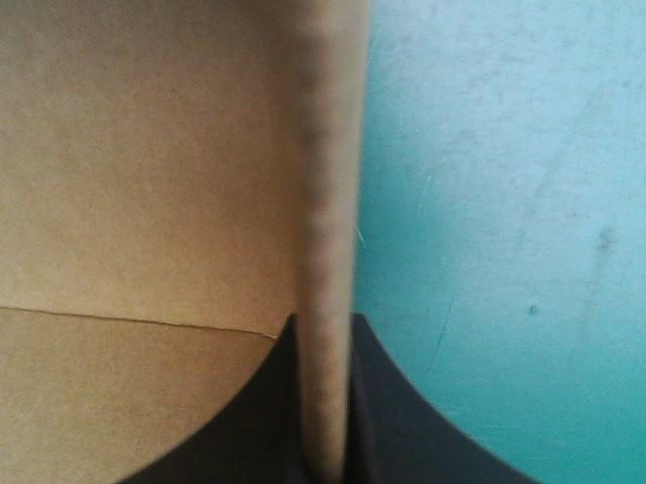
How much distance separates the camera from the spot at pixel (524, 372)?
0.209 metres.

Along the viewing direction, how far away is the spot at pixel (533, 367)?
0.208 metres.

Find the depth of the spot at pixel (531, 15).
0.186 metres.

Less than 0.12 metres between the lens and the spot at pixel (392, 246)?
Nope.

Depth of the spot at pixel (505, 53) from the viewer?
0.189 metres.

